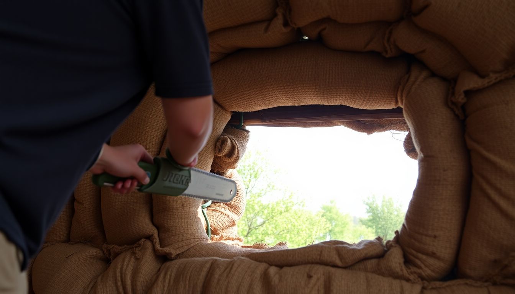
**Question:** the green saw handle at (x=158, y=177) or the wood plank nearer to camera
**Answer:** green saw handle

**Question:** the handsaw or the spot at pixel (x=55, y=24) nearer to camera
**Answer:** spot at pixel (x=55, y=24)

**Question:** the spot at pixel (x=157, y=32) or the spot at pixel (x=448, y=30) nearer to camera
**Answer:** spot at pixel (x=157, y=32)

